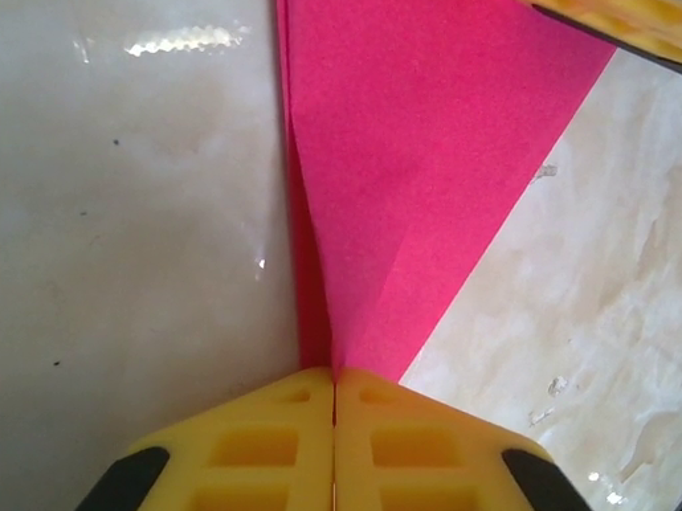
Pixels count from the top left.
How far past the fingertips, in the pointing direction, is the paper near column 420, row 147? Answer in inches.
0.7
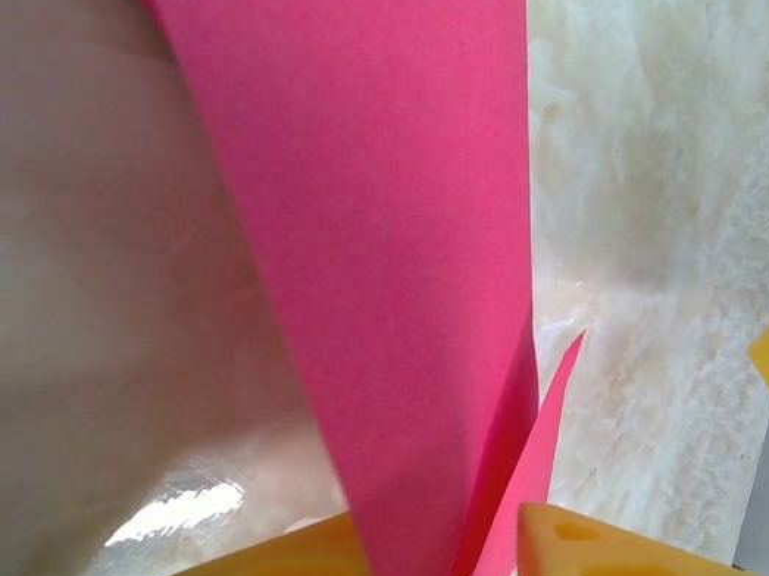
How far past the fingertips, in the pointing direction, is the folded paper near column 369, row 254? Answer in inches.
0.8
